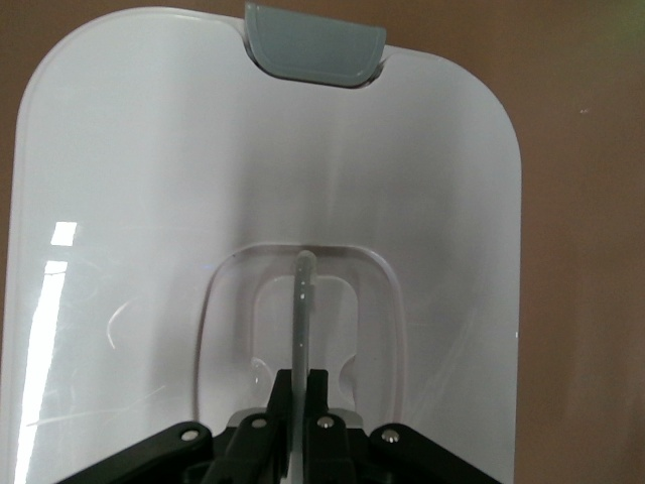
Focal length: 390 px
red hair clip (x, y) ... Not in this picture.
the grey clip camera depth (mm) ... 194
